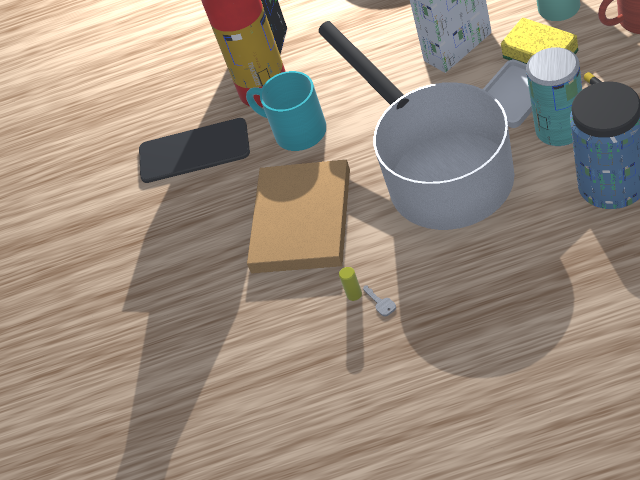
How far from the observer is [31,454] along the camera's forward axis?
1617 millimetres

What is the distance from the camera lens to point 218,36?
5.922ft

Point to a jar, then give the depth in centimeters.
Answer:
(607, 144), 154.4 centimeters

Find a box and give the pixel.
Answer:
[299, 217]

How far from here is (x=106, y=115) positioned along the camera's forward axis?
1.96m

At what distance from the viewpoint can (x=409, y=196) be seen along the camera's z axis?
1.65 m

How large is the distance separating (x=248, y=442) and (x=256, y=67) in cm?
55.4

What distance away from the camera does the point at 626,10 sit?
179.5 centimetres

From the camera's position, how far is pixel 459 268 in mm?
1641

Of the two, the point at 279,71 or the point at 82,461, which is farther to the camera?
the point at 279,71

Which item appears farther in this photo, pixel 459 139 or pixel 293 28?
pixel 293 28

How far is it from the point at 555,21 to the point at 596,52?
88 mm

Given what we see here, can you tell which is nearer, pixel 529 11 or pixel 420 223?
pixel 420 223

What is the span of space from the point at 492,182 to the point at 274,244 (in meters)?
0.29

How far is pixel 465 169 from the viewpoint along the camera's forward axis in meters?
1.73

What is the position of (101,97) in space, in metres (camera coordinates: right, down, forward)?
(-0.328, -0.214, 1.988)

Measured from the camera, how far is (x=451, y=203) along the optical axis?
1.64 meters

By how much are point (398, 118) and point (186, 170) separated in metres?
0.32

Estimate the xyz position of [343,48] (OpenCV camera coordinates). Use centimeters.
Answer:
(3.1, -25.5, 176.4)
